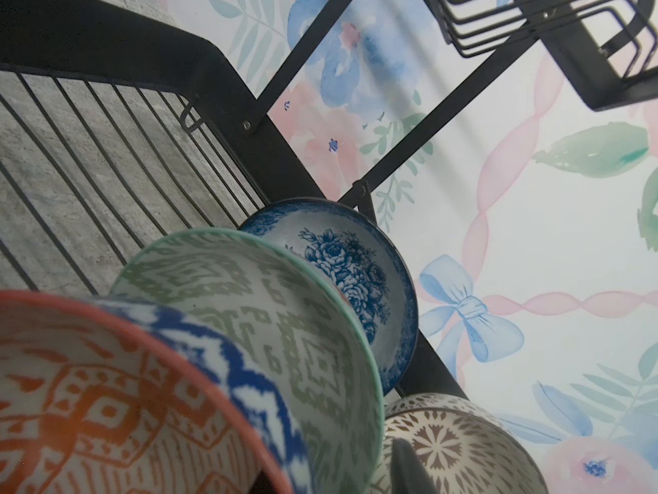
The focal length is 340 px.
To set a sponge in the opposite half of the image from the part of the dish rack seen at (x=128, y=76), should the robot put it in the right or left half?
[A] left
[B] right
-> [B]
To centre the dish rack seen at (x=128, y=76), which direction would be productive to pan, right or left?
[A] left
[B] right
-> [A]
